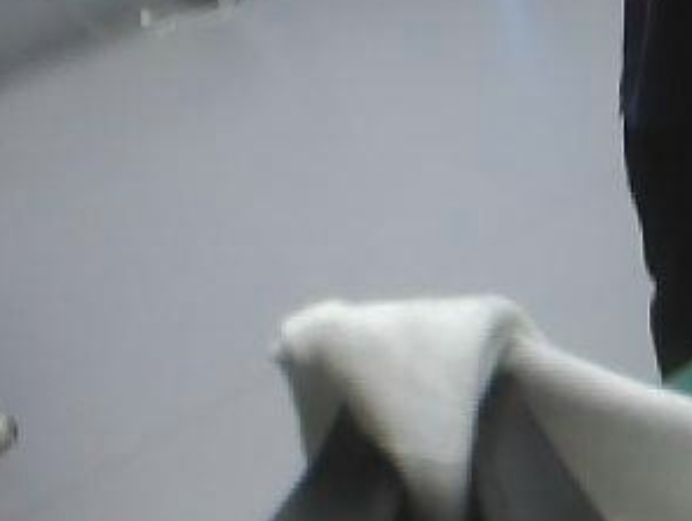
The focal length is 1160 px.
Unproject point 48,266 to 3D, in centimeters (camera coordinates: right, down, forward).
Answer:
(-86.4, 1.1, 348.5)

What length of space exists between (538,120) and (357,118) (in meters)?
0.656

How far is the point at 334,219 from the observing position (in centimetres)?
318.5

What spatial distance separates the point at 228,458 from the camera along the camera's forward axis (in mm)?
2449

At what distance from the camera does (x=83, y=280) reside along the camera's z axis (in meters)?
3.327

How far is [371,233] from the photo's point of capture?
306.1 centimetres

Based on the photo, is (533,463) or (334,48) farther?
(334,48)

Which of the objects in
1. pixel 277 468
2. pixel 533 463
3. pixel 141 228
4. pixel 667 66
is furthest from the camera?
pixel 141 228

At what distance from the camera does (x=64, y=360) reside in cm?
299.2

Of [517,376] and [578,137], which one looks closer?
[517,376]

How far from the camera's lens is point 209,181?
3.641 metres

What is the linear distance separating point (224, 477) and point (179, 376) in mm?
416

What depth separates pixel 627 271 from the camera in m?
2.563

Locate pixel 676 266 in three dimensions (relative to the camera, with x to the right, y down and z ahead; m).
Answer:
(0.427, 0.008, 1.482)

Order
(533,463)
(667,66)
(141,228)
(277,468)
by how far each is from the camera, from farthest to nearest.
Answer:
(141,228) > (277,468) > (667,66) > (533,463)

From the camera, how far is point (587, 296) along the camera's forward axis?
2.525m

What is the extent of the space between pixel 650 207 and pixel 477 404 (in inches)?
54.85

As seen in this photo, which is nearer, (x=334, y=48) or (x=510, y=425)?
(x=510, y=425)

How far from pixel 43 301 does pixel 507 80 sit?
1.537 metres

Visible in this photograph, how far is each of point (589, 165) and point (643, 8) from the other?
1789 mm

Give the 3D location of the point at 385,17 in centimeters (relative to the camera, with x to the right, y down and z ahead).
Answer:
(15.2, -94.2, 443.1)

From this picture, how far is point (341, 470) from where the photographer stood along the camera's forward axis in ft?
0.316

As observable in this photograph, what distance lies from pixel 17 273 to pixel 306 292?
40.92 inches
